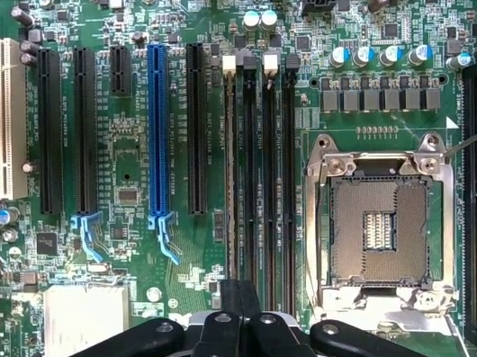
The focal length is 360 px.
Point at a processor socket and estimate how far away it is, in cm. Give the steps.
Location: (376, 229)
Edge pixels: (378, 151), (381, 324)
Apparent size = sqrt((381 - 378)^2 + (324 - 151)^2) = 173 px
Real size ≈ 8.9 cm
Depth = focal length * real size / apparent size = 360 * 8.9 / 173 = 18.5 cm
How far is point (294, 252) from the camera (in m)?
0.189
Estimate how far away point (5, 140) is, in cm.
18.8
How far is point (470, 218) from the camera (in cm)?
18.2
